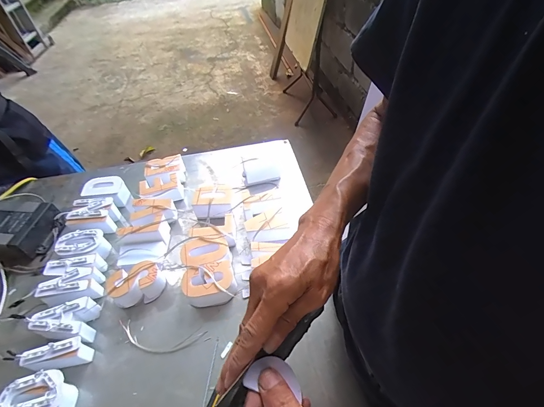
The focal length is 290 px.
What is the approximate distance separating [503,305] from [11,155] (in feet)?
3.235

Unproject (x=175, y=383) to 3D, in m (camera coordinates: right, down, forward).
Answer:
(-0.142, 0.266, 0.433)

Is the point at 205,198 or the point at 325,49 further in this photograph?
the point at 325,49

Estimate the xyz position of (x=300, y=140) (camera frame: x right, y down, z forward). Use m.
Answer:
(0.197, -0.435, 2.031)

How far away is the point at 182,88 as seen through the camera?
268.4cm

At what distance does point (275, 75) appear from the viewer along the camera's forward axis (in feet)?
8.796

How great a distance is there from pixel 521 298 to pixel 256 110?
7.422 feet

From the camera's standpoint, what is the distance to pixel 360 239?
350 millimetres

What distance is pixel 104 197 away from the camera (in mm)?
630

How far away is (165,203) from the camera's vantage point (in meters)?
0.608

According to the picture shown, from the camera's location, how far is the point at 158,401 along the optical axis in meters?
0.420

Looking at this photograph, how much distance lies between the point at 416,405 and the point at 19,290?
2.198 ft

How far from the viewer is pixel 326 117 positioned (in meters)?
2.128

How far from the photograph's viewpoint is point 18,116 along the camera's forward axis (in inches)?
29.52

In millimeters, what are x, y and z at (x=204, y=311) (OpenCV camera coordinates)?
(-115, 184, 500)

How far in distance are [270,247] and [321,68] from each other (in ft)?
6.356

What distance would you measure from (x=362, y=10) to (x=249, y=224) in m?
1.540

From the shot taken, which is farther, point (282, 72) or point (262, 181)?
point (282, 72)

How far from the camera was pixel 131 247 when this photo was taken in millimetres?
568

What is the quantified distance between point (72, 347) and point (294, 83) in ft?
7.759

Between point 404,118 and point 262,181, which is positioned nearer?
point 404,118

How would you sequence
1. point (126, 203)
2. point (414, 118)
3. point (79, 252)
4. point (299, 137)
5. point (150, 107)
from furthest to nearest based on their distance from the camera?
point (150, 107) → point (299, 137) → point (126, 203) → point (79, 252) → point (414, 118)

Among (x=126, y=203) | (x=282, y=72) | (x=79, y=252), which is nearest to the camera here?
(x=79, y=252)
